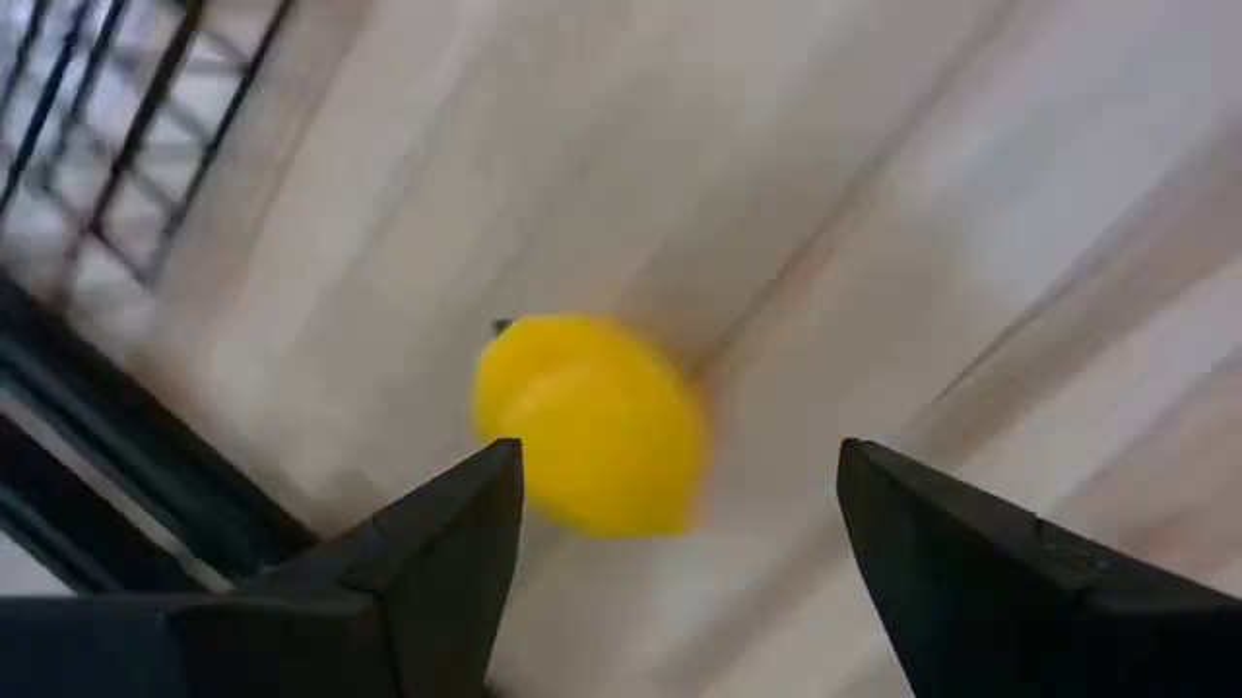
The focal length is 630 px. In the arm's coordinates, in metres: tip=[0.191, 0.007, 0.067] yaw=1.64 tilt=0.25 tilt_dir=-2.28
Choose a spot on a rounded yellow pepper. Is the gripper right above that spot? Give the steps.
Rounded yellow pepper: pixel (590, 421)
Going straight down, the gripper lands at: (711, 374)
Gap right in the image ≈ -0.028 m
Gap up in the image ≈ -0.006 m
Image right, in the arm's axes = (cos(yaw), sin(yaw)) = (cos(1.64), sin(1.64)) = (-0.069, 0.998)
Image up, in the arm's axes = (-sin(yaw), cos(yaw)) = (-0.998, -0.069)
Move = gap right × image right + gap up × image up = -0.028 × (-0.069, 0.998) + (-0.006) × (-0.998, -0.069) = (0.008, -0.028) m
Goal = tip + move = (0.191, 0.007) + (0.008, -0.028) = (0.199, -0.021) m
Distance to move = √(0.008² + (-0.028)²) = 0.029 m
Lined up (within 0.02 m)? 0.029 ≥ 0.02, so no
